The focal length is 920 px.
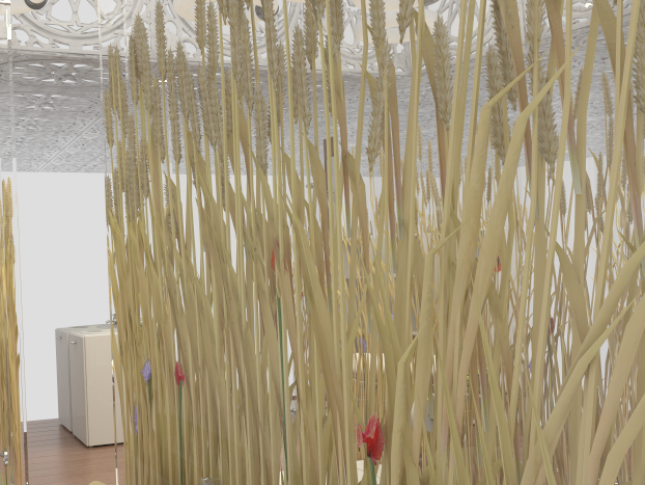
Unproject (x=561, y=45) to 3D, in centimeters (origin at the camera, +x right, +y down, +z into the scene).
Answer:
(17, -14, 66)

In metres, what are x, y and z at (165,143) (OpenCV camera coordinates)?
(-0.28, -0.18, 1.66)

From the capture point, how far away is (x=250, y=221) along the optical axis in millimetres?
1264

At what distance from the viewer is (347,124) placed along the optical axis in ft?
3.22

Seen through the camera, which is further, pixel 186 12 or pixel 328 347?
pixel 186 12

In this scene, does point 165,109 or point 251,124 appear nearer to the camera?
point 251,124

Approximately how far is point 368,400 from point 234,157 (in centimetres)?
50

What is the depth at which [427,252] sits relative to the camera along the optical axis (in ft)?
2.73

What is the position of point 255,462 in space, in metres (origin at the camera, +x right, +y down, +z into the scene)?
(-0.09, 0.31, 1.27)

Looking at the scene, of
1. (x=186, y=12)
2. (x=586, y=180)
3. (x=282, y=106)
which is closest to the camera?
(x=586, y=180)

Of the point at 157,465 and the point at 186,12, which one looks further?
the point at 157,465

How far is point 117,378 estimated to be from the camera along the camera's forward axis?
210cm

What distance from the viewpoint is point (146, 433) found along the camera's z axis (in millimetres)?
1855

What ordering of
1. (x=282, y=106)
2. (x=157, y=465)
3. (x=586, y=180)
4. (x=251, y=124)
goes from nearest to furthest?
(x=586, y=180)
(x=282, y=106)
(x=251, y=124)
(x=157, y=465)

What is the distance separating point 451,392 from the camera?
799mm

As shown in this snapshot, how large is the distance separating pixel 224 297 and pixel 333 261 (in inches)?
15.5

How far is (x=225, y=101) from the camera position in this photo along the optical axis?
1.35 meters

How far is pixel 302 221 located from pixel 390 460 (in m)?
0.32

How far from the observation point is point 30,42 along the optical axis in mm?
6577

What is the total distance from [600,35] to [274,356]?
0.68 m

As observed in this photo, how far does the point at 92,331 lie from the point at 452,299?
653 centimetres

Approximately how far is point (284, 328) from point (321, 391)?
0.13 m

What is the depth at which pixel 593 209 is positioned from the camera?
0.63m
